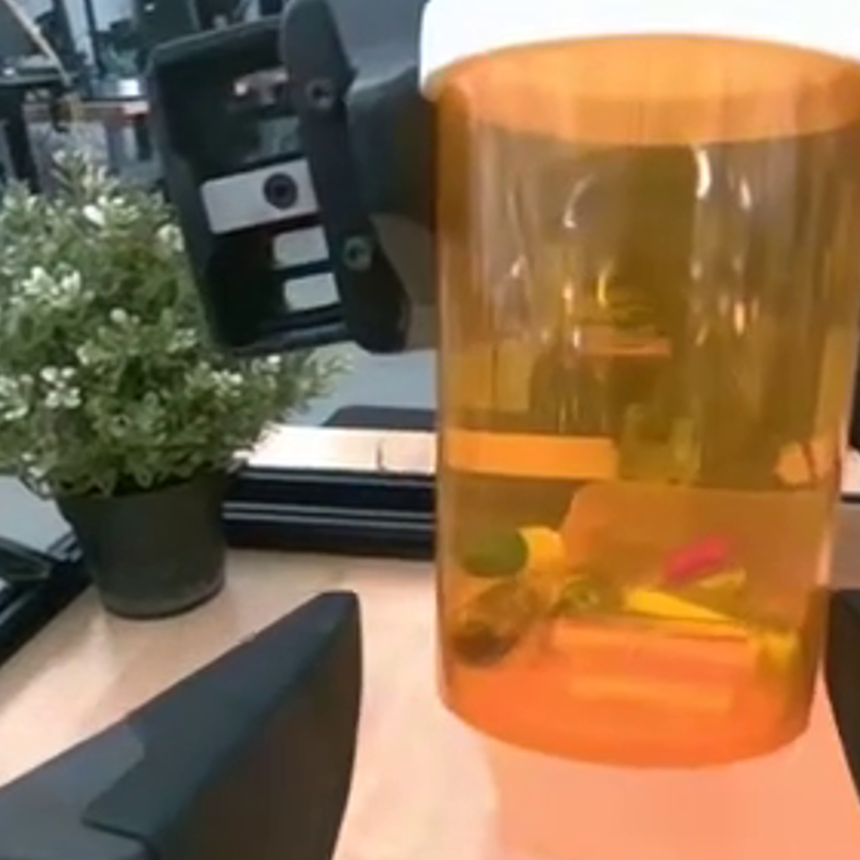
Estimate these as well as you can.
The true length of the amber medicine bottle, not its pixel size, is 6.0 centimeters.
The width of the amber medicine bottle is 3.6 centimeters.
